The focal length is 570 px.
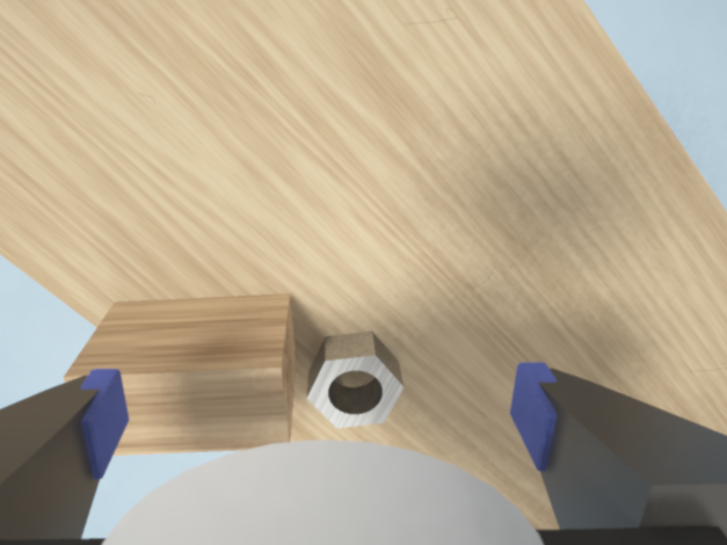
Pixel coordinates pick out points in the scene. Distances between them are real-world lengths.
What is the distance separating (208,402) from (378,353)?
0.067 m

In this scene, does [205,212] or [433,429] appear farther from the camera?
[433,429]

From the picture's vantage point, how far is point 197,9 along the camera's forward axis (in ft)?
0.556

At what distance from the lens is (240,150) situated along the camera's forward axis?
189 millimetres

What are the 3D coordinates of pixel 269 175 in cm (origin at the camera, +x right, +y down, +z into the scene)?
(-3.2, -3.3, 19.4)

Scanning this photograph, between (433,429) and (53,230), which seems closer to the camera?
(53,230)

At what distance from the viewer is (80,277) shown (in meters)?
0.206

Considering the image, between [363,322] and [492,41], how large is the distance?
10.8 cm

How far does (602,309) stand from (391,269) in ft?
0.275

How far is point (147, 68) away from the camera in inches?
6.92

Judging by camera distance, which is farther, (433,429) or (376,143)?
(433,429)

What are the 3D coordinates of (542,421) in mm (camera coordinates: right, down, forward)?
(37, 31, 121)

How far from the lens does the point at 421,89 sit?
0.605ft

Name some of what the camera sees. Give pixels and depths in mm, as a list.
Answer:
- nut [360,398]: 228 mm
- block [198,371]: 171 mm

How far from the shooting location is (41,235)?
0.649 ft

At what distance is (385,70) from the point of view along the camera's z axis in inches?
7.13

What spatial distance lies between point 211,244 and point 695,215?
173 mm

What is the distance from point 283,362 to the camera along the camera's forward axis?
17.9 centimetres
